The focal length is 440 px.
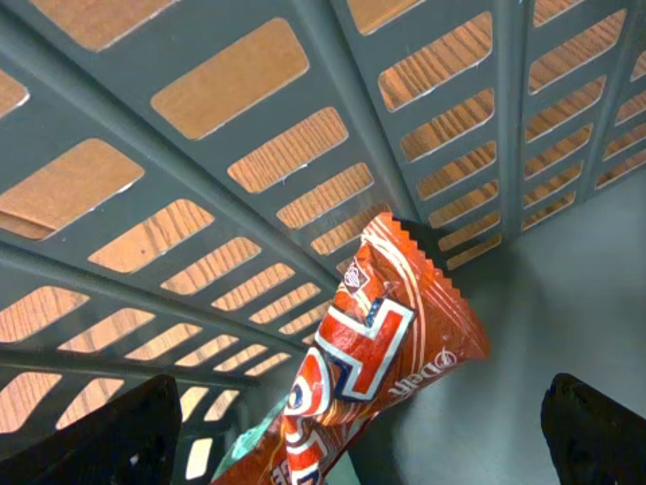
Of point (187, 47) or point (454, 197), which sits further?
point (454, 197)

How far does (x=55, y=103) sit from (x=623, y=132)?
0.171m

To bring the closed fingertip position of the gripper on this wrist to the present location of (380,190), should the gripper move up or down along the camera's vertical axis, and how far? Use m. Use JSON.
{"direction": "up", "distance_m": 0.048}

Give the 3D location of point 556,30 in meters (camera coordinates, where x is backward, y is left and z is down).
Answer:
(-0.094, -0.053, -0.048)

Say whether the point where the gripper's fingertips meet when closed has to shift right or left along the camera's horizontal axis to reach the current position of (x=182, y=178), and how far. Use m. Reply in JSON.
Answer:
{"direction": "left", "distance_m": 0.035}

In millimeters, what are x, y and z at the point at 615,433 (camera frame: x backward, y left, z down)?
(-64, -46, 30)

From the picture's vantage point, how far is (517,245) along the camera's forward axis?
0.199 metres

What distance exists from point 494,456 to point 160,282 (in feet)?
0.519

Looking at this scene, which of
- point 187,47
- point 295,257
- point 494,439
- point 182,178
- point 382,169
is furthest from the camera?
point 494,439

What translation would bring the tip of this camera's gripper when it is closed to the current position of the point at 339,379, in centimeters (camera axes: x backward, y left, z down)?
(-3.6, 0.2, 0.7)

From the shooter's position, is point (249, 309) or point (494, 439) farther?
point (494, 439)

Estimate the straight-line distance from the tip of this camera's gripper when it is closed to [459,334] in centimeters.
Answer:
4.6

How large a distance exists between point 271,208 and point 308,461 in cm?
8.7

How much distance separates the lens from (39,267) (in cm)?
9.3

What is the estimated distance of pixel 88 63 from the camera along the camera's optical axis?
0.210 ft

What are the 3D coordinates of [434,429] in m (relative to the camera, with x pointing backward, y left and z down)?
(-0.195, -0.051, 0.085)

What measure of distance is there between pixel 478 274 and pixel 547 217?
4.0cm

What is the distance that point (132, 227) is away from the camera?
0.095 m

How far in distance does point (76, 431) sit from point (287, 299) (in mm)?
89

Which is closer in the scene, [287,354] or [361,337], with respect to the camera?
[361,337]

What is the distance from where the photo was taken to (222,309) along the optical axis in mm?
141

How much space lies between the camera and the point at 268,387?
21.7cm

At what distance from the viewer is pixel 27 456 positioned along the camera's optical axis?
6.5cm

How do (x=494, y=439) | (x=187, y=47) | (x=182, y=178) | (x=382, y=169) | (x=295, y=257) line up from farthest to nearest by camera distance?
(x=494, y=439) → (x=295, y=257) → (x=382, y=169) → (x=182, y=178) → (x=187, y=47)

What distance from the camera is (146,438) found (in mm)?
86

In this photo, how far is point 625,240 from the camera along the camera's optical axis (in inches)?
7.39
